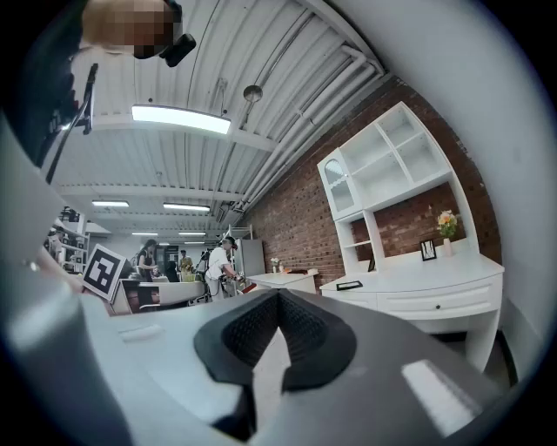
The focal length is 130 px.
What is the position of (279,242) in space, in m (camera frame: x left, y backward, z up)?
(-0.016, -2.428, -0.344)

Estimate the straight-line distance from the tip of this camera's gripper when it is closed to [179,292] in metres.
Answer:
0.152

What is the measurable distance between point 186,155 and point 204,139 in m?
0.510

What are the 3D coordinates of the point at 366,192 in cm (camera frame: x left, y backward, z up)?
(-81.4, -107.2, 29.0)

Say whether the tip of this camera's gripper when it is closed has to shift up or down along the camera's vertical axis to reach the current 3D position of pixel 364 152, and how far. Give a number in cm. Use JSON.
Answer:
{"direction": "up", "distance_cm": 74.3}

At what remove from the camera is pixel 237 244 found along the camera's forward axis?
273.1cm

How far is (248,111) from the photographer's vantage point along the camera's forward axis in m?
1.462

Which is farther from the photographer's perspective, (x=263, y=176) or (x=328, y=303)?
(x=263, y=176)

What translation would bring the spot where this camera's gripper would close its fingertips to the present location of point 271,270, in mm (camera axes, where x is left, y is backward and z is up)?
(156, -2546, -913)

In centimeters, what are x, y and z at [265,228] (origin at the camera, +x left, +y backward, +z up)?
(31.3, -293.9, -10.2)

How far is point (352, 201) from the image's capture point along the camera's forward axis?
99.1cm

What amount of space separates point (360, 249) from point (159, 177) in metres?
3.759

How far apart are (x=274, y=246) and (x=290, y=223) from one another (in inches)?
25.97

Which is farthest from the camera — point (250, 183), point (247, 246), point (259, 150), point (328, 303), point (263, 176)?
point (250, 183)

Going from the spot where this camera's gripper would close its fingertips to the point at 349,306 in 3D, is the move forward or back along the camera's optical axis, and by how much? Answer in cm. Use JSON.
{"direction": "back", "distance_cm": 3.8}

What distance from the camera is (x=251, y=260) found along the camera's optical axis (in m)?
2.652

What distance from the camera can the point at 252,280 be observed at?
6.636 ft

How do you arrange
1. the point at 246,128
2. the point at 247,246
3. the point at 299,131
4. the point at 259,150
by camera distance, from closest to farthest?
the point at 299,131
the point at 246,128
the point at 259,150
the point at 247,246

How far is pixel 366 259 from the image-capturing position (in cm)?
113.2

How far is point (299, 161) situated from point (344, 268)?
1709mm

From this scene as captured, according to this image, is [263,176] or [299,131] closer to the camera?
[299,131]

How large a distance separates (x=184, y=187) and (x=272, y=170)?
2.271 metres

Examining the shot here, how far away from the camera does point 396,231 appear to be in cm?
91.7

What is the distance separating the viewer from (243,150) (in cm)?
213.1

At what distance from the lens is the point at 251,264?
2.611 meters

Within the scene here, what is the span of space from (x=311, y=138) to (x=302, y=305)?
202.2 cm
